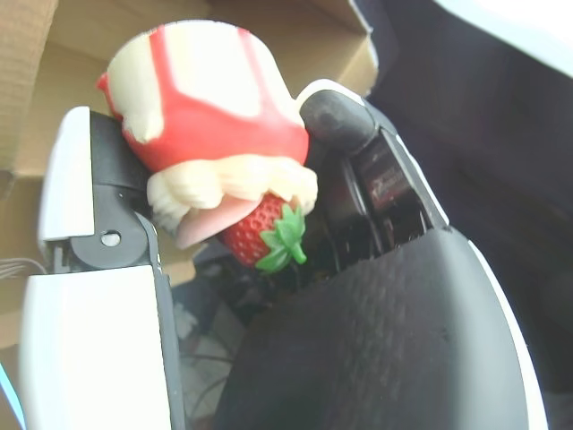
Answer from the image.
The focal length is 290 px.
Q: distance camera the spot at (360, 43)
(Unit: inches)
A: 9.0
